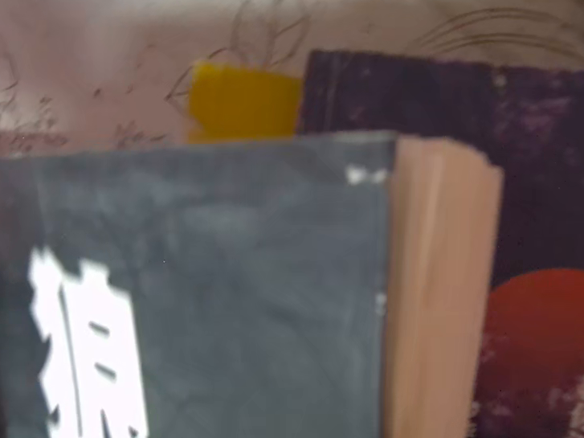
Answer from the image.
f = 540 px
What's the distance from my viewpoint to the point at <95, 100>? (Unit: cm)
24 centimeters

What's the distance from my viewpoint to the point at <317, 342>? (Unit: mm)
65 millimeters

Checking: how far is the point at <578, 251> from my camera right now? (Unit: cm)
10 centimeters

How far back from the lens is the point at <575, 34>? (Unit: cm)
15 centimeters

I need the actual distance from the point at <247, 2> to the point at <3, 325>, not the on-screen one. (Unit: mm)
130 millimeters

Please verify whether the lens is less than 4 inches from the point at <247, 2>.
no

